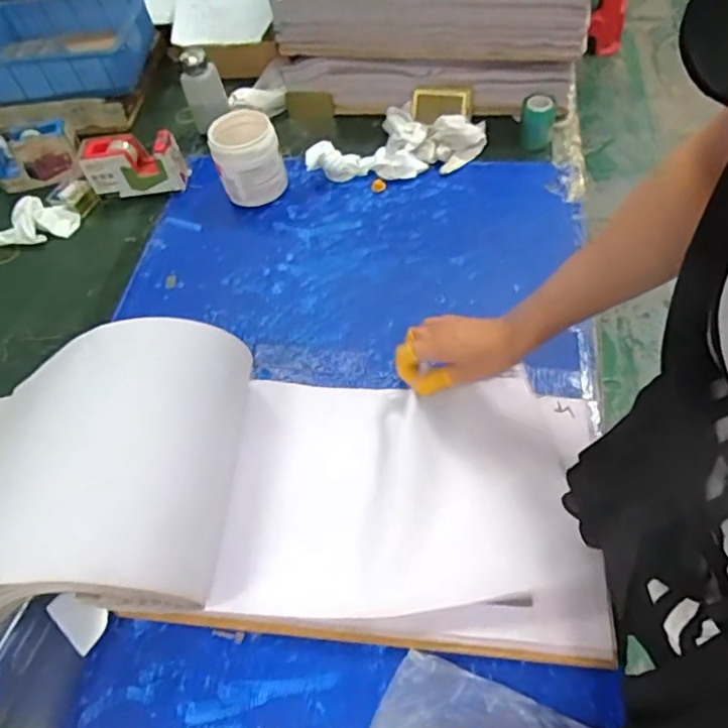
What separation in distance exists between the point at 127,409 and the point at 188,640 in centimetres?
22.6

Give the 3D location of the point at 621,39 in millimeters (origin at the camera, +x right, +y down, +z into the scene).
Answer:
(1015, -1277, 2301)

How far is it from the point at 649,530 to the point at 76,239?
85.6 centimetres

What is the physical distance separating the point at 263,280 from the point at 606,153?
65.47 inches

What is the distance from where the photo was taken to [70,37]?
40.43 inches

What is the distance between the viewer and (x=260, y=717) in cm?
51.1

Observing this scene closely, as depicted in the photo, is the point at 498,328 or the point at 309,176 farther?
the point at 309,176

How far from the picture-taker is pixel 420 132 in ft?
2.950

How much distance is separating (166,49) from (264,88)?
0.253m

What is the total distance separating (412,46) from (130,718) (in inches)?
36.57

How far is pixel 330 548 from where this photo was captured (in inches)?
22.34

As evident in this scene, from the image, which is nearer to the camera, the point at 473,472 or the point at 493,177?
the point at 473,472

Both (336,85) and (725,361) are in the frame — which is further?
(336,85)

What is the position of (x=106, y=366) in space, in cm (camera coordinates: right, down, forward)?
(-24.3, 0.2, 55.1)

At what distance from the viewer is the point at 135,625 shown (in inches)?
22.16

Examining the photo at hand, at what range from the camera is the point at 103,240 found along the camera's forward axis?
891 mm

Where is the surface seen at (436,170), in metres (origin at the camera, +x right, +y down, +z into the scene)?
(0.110, -0.296, 0.894)

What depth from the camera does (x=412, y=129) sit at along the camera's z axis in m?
0.900

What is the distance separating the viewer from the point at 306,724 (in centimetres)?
50.4

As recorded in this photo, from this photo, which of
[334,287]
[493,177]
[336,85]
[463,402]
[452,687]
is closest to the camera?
[452,687]

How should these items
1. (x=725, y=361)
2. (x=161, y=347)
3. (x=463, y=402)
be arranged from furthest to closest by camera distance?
(x=463, y=402)
(x=161, y=347)
(x=725, y=361)

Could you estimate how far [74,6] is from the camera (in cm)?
98.2

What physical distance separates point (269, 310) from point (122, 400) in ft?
0.862
